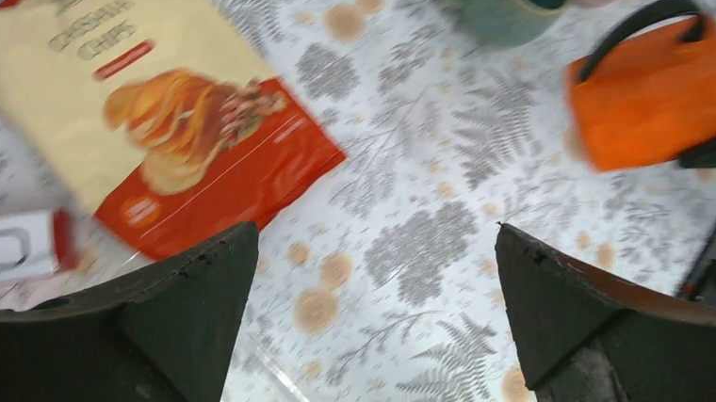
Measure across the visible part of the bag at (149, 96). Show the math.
Real size ≈ 18.2 cm
Endpoints: (59, 175), (231, 26)
Apparent size = √((231 - 59)² + (175 - 26)²) = 228 px
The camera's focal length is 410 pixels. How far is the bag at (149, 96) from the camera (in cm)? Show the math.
Depth = focal length × real size / apparent size = 410 × 18.2 / 228 = 32.7 cm
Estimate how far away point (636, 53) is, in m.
0.24
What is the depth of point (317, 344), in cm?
37.4
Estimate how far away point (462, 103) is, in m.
0.45
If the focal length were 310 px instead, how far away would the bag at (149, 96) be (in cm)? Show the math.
Depth = focal length × real size / apparent size = 310 × 18.2 / 228 = 24.7 cm
